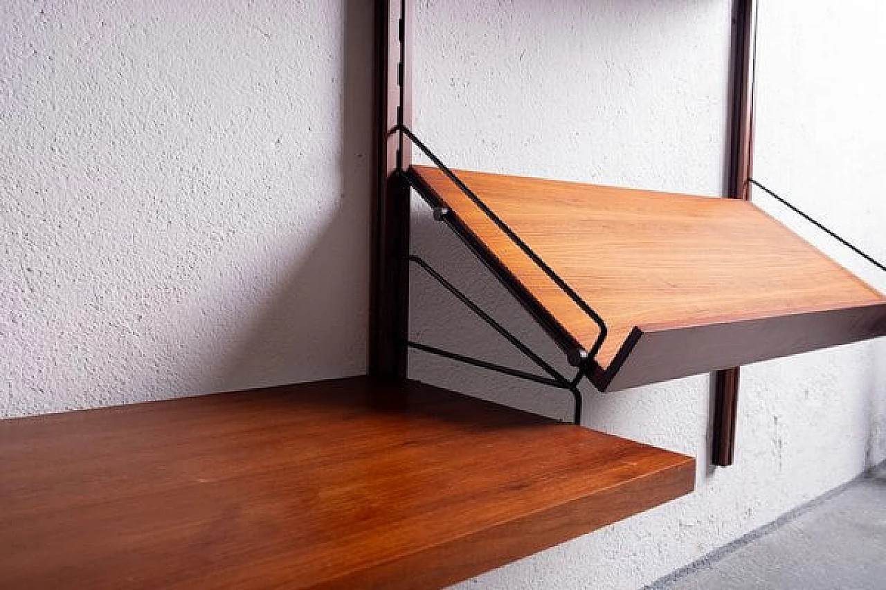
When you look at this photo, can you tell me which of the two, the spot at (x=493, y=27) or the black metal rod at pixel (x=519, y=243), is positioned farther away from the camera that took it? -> The spot at (x=493, y=27) is further away.
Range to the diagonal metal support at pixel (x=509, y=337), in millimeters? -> Looks like 1144 mm.
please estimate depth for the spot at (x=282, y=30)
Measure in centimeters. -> Around 119.2 cm.
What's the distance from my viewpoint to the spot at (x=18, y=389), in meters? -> 1.047 m or so.
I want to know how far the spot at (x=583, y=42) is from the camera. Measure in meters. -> Close to 1.507 m.
